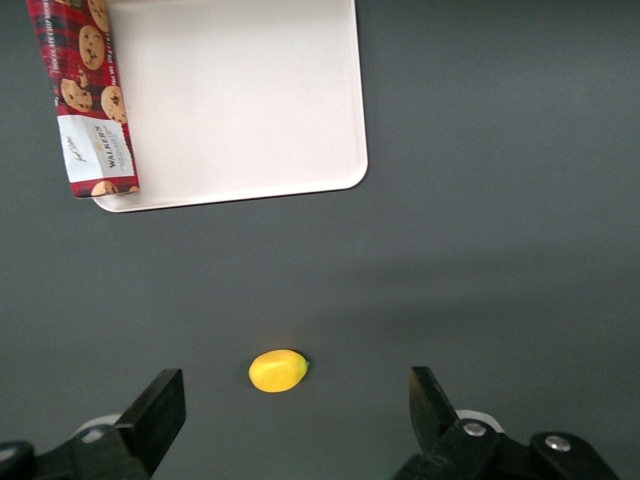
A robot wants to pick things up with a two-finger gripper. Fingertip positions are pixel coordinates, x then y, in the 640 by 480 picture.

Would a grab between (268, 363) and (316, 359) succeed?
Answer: No

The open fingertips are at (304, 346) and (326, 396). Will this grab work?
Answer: No

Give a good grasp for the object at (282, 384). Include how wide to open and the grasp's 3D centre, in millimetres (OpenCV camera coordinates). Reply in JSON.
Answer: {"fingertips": [[279, 338], [297, 389]], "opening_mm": 85, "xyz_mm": [-49, 174, 566]}

